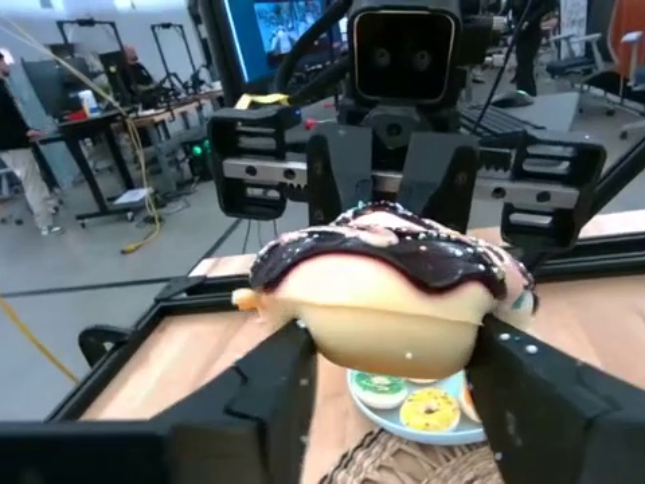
Prompt: In the real world, how wide is the yellow donut seen at x=430, y=412?
Response: 4.6 cm

Prompt: Which of the chocolate-iced donut seen at x=391, y=283 or the yellow donut seen at x=430, y=412 is the shorter distance from the camera?
Response: The chocolate-iced donut

Prompt: What's the spatial distance between the chocolate-iced donut seen at x=391, y=283 and the yellow donut seen at x=430, y=412?
Response: 29.5 cm

